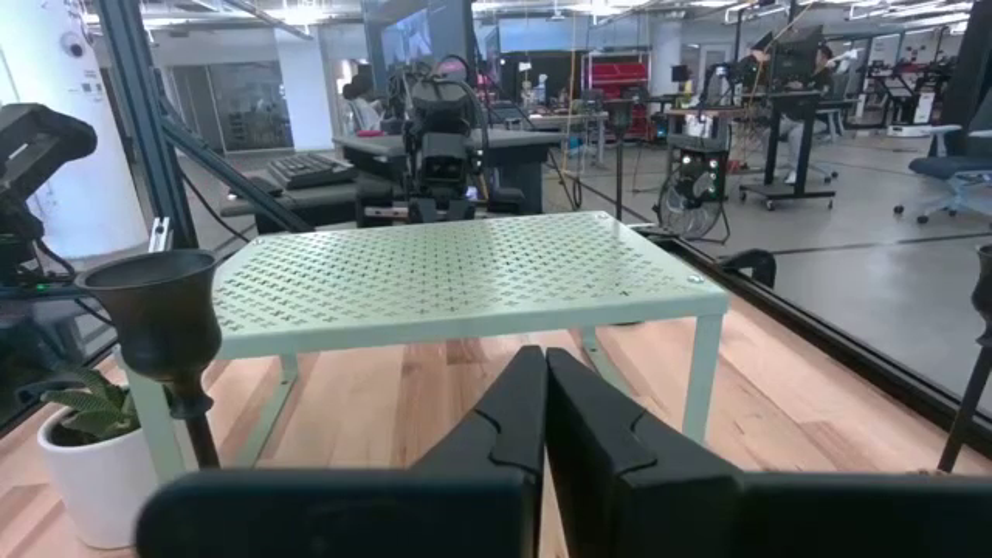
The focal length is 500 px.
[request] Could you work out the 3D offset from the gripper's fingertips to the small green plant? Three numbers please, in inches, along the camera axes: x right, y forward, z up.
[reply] (-9.5, 7.1, -2.4)
